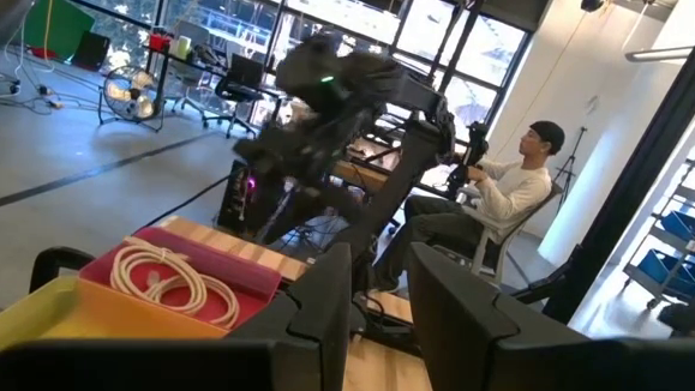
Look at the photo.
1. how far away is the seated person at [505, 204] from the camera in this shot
About 213.5 cm.
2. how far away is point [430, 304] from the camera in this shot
About 8.5 cm.
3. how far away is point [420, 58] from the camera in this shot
About 434.8 cm.
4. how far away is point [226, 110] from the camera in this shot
About 456.2 cm.
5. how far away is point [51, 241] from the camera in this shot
About 196.1 cm.
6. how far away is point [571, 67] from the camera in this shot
About 410.1 cm.
